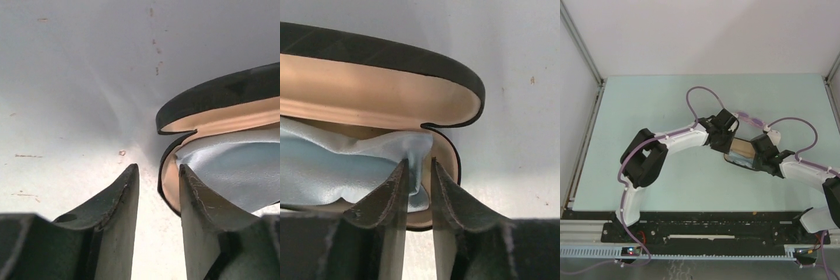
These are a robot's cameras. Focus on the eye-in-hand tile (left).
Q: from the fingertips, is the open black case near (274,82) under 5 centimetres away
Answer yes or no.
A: no
